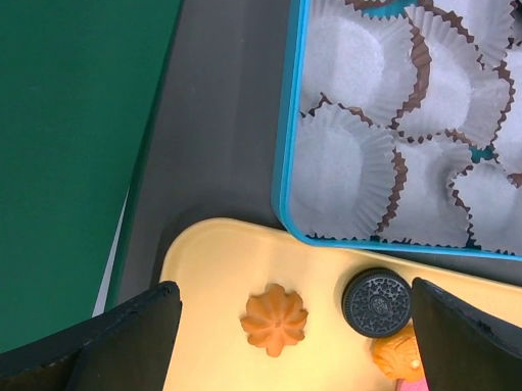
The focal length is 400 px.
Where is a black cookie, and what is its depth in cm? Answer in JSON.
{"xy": [375, 304], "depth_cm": 25.3}
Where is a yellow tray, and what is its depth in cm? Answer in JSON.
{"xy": [226, 390], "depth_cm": 26.5}
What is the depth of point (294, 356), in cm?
26.7
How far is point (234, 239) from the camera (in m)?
0.247
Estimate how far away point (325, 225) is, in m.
0.243
